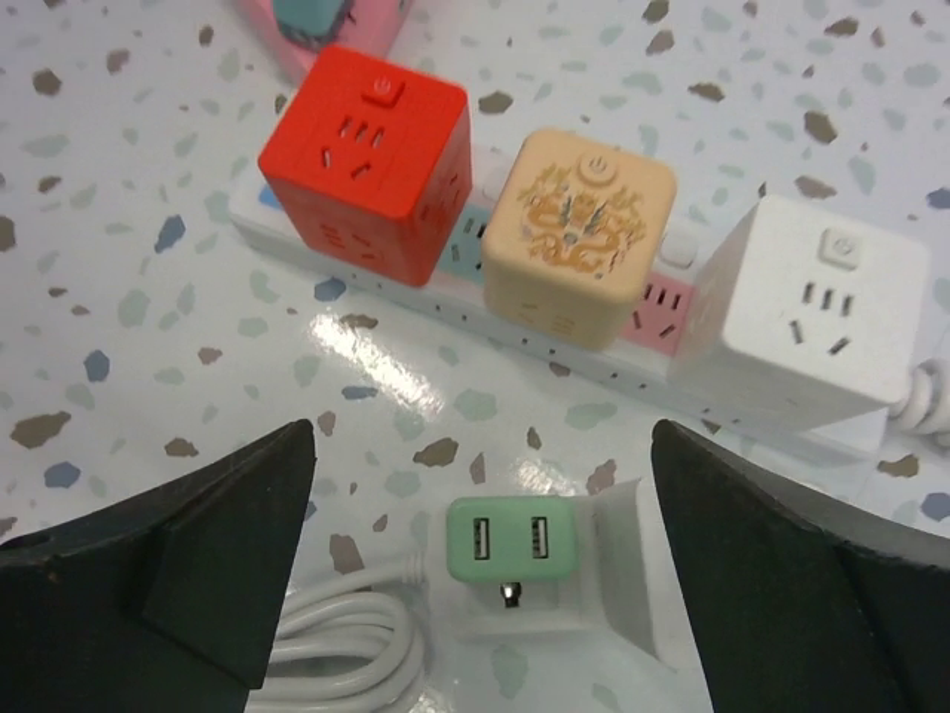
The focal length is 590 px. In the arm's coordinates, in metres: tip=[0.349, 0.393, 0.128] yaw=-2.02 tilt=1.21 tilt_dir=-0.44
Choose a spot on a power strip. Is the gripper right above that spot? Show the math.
Power strip: at (631, 367)
Where the gripper would land: (485, 489)
Error right in the image ≈ 0.061 m
Error up in the image ≈ 0.046 m
Image right, in the arm's axes = (cos(yaw), sin(yaw)) = (cos(-2.02), sin(-2.02)) = (-0.434, -0.901)
Image up, in the arm's axes = (-sin(yaw), cos(yaw)) = (0.901, -0.434)
Move = error right · image right + error up · image up = 0.061 · (-0.434, -0.901) + 0.046 · (0.901, -0.434) = (0.015, -0.075) m
New position = tip + move = (0.349, 0.393) + (0.015, -0.075) = (0.364, 0.318) m
Length of the move = √(0.015² + (-0.075)²) = 0.076 m
Lined up (within 0.02 m)? 0.076 ≥ 0.02, so no
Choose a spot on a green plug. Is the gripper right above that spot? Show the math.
Green plug: at (506, 541)
Where the gripper would land: (485, 489)
Error right in the image ≈ 0.008 m
Error up in the image ≈ -0.025 m
Image right, in the arm's axes = (cos(yaw), sin(yaw)) = (cos(-2.02), sin(-2.02)) = (-0.434, -0.901)
Image up, in the arm's axes = (-sin(yaw), cos(yaw)) = (0.901, -0.434)
Move = error right · image right + error up · image up = 0.008 · (-0.434, -0.901) + (-0.025) · (0.901, -0.434) = (-0.026, 0.004) m
New position = tip + move = (0.349, 0.393) + (-0.026, 0.004) = (0.323, 0.397) m
Length of the move = √((-0.026)² + 0.004²) = 0.026 m
Lined up (within 0.02 m)? 0.026 ≥ 0.02, so no
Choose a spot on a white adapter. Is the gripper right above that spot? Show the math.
White adapter: at (803, 318)
Where the gripper would land: (485, 489)
Error right in the image ≈ 0.103 m
Error up in the image ≈ 0.043 m
Image right, in the arm's axes = (cos(yaw), sin(yaw)) = (cos(-2.02), sin(-2.02)) = (-0.434, -0.901)
Image up, in the arm's axes = (-sin(yaw), cos(yaw)) = (0.901, -0.434)
Move = error right · image right + error up · image up = 0.103 · (-0.434, -0.901) + 0.043 · (0.901, -0.434) = (-0.006, -0.111) m
New position = tip + move = (0.349, 0.393) + (-0.006, -0.111) = (0.343, 0.282) m
Length of the move = √((-0.006)² + (-0.111)²) = 0.111 m
Lined up (within 0.02 m)? 0.111 ≥ 0.02, so no
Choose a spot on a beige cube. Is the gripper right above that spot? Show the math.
Beige cube: at (572, 238)
Where the gripper would land: (485, 489)
Error right in the image ≈ 0.029 m
Error up in the image ≈ 0.071 m
Image right, in the arm's axes = (cos(yaw), sin(yaw)) = (cos(-2.02), sin(-2.02)) = (-0.434, -0.901)
Image up, in the arm's axes = (-sin(yaw), cos(yaw)) = (0.901, -0.434)
Move = error right · image right + error up · image up = 0.029 · (-0.434, -0.901) + 0.071 · (0.901, -0.434) = (0.051, -0.057) m
New position = tip + move = (0.349, 0.393) + (0.051, -0.057) = (0.400, 0.336) m
Length of the move = √(0.051² + (-0.057)²) = 0.076 m
Lined up (within 0.02 m)? 0.076 ≥ 0.02, so no
